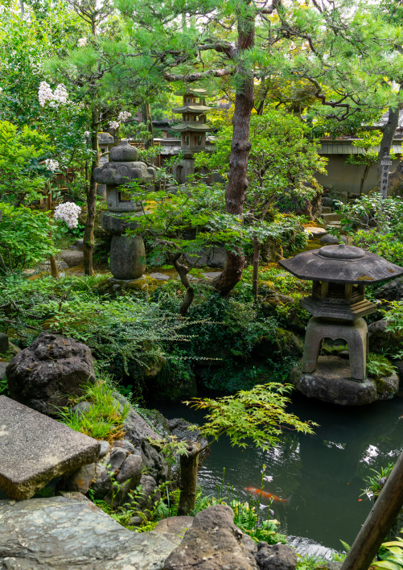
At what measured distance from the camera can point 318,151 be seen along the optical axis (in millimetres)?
17646

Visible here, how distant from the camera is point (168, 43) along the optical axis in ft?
18.9

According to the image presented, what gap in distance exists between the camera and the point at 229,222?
6216 millimetres

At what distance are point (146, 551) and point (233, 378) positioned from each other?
209 inches

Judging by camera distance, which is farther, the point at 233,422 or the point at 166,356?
the point at 166,356

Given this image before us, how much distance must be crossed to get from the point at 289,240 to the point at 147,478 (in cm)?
844

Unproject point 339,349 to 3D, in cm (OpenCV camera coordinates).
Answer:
(247, 116, 783)

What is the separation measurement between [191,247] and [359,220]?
14.6ft

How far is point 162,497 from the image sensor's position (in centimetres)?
407

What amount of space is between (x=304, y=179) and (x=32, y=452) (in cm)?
804

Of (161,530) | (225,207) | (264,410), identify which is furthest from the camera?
(225,207)

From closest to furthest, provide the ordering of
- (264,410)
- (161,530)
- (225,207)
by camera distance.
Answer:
(161,530), (264,410), (225,207)

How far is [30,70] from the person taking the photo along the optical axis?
24.4ft

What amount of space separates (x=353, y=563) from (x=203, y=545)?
29.0 inches

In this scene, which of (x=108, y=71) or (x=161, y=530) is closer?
(x=161, y=530)

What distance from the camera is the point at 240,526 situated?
3441 millimetres

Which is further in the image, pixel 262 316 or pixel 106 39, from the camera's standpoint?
pixel 262 316

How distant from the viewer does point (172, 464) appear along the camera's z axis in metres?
4.74

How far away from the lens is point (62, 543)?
2420mm

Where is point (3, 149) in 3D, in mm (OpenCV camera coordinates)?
(-2267, -1553, 5009)

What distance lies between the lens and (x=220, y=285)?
8023mm

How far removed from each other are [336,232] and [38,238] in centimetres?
625

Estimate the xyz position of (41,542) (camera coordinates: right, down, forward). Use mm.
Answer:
(-890, 1430, 2428)
